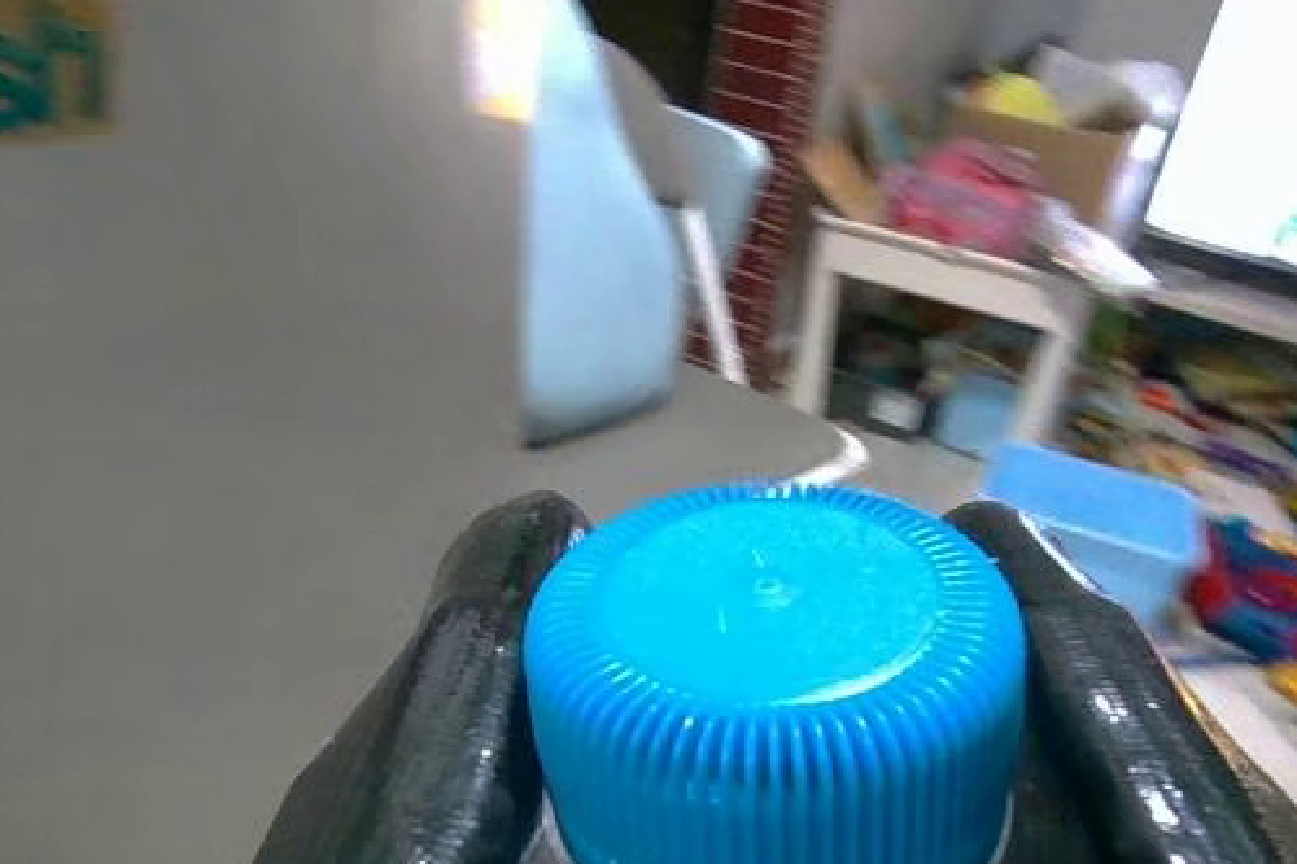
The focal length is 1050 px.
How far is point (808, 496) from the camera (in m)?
0.081
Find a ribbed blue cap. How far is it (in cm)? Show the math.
Pixel: (779, 670)
Opposite edges: (533, 721), (1020, 721)
Size in pixels = 1020 − 533 = 487 px
Physical size ≈ 3.1 cm
Distance = focal length × physical size ÷ size in pixels = 1050 × 3.1 ÷ 487 = 6.7 cm
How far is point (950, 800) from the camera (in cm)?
6.2
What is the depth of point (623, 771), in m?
0.061
